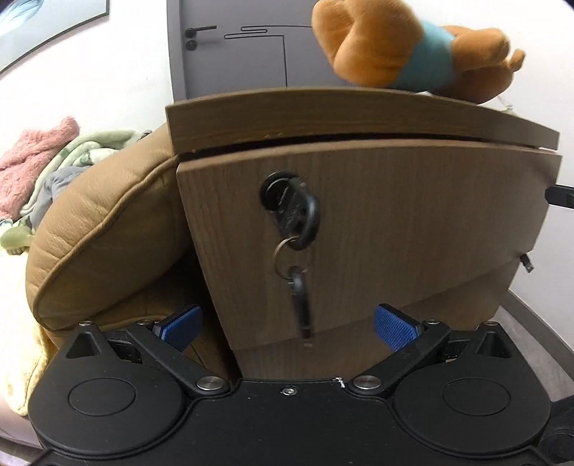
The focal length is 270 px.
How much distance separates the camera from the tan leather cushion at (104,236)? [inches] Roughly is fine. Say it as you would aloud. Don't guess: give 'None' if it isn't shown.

Four inches

